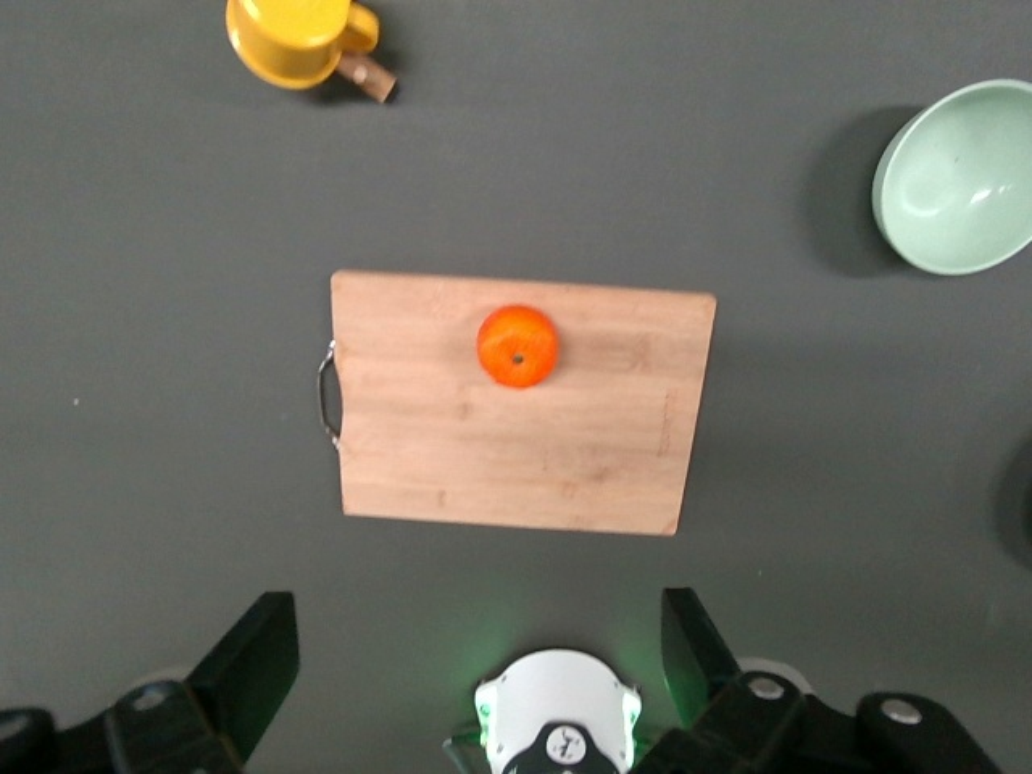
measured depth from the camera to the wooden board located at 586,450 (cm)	58
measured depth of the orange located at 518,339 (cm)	49
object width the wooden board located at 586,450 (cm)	32
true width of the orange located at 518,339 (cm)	6
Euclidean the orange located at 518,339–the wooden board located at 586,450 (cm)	15
